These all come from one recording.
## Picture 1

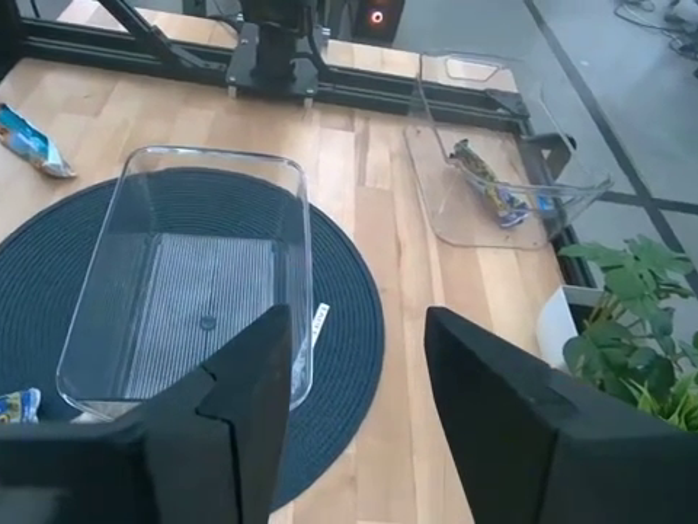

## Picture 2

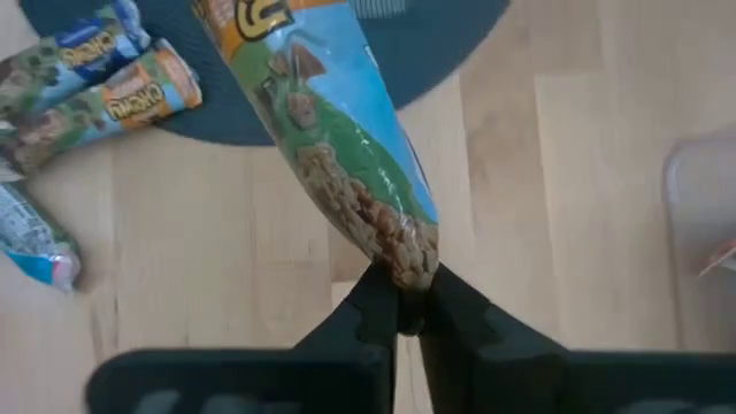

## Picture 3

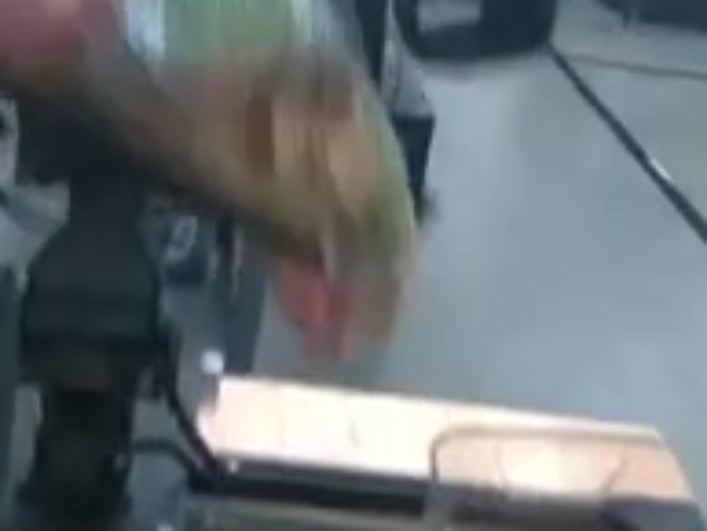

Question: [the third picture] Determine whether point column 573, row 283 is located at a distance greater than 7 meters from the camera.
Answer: nope

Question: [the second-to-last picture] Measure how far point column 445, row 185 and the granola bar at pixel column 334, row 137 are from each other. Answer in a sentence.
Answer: Measured in 3D, the distance from point column 445, row 185 to the granola bar at pixel column 334, row 137 is 0.176 meters.

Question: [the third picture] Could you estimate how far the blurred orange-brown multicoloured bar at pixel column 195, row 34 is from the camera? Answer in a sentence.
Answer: The z-distance from the camera to the blurred orange-brown multicoloured bar at pixel column 195, row 34 is 0.201 meters.

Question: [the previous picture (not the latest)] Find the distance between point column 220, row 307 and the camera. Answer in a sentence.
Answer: As far as I can tell, point column 220, row 307 is 0.241 meters from the camera.

